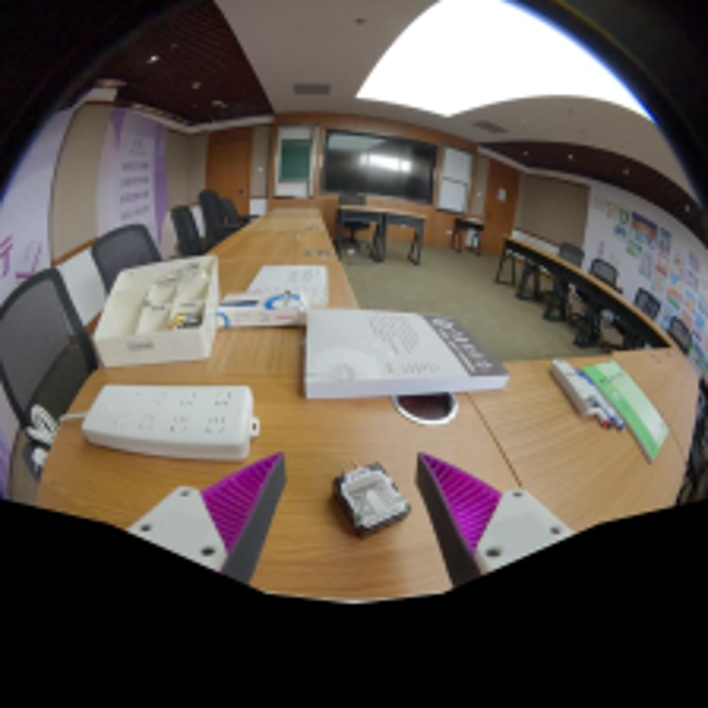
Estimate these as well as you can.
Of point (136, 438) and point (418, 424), point (136, 438) is higher.
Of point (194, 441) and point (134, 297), point (134, 297) is higher.
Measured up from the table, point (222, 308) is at 0.03 m.
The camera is 0.23 m above the table.
